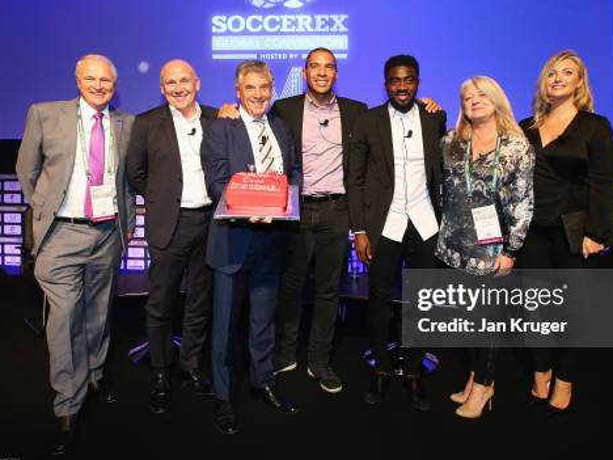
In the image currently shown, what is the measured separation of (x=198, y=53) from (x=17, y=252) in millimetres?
2561

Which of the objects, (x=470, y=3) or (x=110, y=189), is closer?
(x=110, y=189)

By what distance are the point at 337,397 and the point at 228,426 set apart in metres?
0.65

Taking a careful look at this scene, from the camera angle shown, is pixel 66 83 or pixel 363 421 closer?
pixel 363 421

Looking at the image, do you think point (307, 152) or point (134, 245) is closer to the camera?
point (307, 152)

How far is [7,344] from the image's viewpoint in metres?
4.08

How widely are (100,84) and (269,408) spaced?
1.70 m

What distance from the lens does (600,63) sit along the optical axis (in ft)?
15.1

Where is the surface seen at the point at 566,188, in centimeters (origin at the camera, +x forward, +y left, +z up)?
(265, -119, 19)

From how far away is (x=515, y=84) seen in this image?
469 centimetres

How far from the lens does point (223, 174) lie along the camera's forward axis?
2.59 meters

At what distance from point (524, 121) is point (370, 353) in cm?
172

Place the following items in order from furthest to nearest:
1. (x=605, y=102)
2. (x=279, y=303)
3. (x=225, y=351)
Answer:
(x=605, y=102), (x=279, y=303), (x=225, y=351)

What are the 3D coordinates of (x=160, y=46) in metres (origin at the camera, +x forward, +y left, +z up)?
(4.93, 1.22, 1.53)

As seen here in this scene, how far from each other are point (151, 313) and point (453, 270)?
155 cm

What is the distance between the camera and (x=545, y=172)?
2.67 meters

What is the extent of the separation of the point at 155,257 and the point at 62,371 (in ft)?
2.26

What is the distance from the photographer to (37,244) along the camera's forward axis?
2594 millimetres

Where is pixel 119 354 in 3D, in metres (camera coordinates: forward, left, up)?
(3.85, 1.20, -0.80)

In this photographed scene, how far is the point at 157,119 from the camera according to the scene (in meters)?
2.95

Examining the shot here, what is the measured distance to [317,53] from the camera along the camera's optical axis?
9.83 feet

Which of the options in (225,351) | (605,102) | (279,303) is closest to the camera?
(225,351)

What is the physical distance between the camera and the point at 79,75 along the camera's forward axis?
2.62 meters
